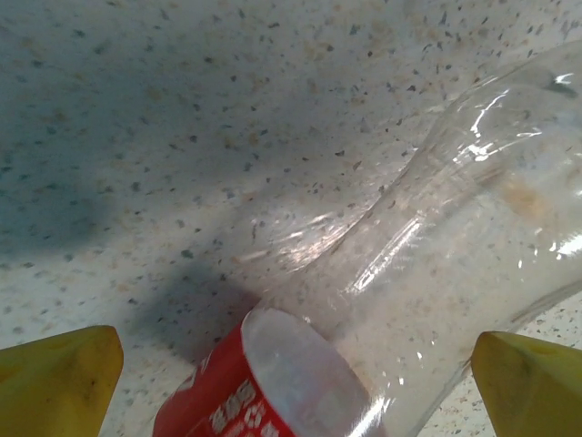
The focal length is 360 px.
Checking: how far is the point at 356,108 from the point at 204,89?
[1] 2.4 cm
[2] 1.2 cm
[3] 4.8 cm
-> 3
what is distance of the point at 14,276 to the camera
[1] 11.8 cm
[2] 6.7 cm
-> 1
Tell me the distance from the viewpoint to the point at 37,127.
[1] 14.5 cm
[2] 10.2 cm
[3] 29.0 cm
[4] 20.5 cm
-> 2
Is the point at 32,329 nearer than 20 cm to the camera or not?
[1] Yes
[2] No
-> 1
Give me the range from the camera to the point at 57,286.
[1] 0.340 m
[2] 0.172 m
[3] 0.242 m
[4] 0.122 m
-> 4
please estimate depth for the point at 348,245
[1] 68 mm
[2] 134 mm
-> 2
